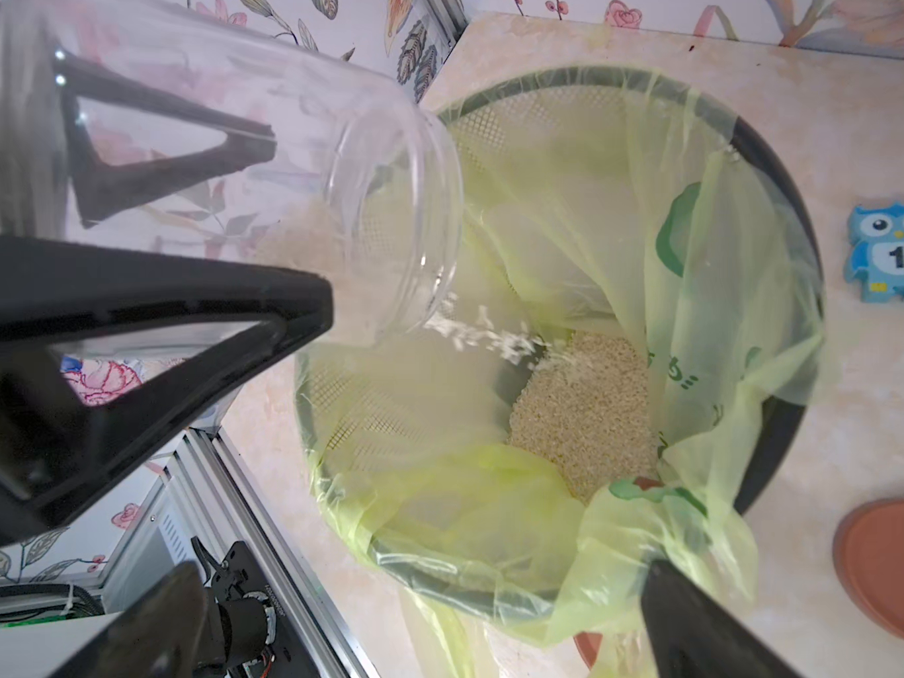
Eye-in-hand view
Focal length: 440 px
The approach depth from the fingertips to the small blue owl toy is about 25 centimetres.
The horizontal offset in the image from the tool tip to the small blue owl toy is 35 centimetres right.
